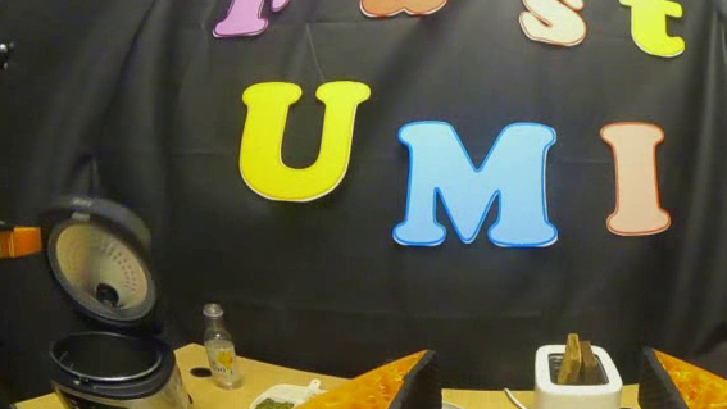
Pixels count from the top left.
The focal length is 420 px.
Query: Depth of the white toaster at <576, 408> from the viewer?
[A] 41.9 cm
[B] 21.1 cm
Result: A
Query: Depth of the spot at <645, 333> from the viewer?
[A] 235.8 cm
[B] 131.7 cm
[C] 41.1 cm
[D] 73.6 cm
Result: D
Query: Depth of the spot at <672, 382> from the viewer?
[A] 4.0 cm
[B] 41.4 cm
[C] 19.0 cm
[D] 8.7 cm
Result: D
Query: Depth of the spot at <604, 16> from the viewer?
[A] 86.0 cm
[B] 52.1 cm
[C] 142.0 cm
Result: A
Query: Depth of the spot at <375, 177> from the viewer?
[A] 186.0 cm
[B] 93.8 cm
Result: B
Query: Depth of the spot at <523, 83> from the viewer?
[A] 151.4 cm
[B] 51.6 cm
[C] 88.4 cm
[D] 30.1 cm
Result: C
